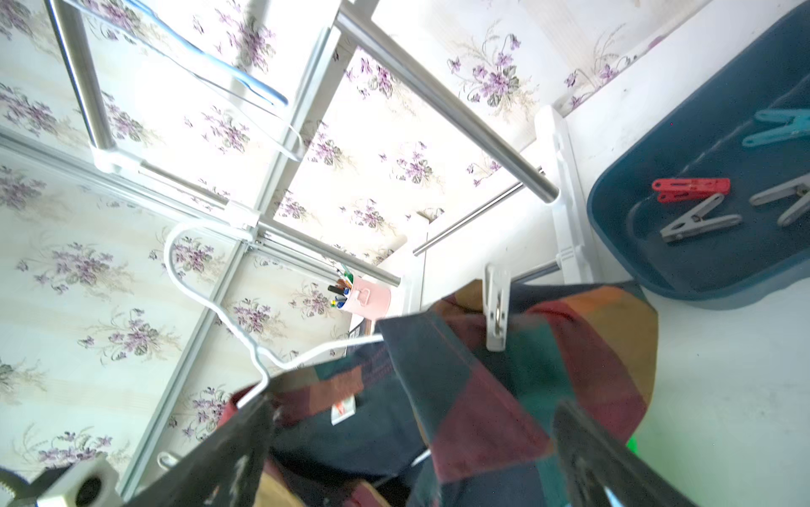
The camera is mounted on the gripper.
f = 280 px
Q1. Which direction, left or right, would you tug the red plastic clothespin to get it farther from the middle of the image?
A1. right

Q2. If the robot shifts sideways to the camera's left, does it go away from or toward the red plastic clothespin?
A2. away from

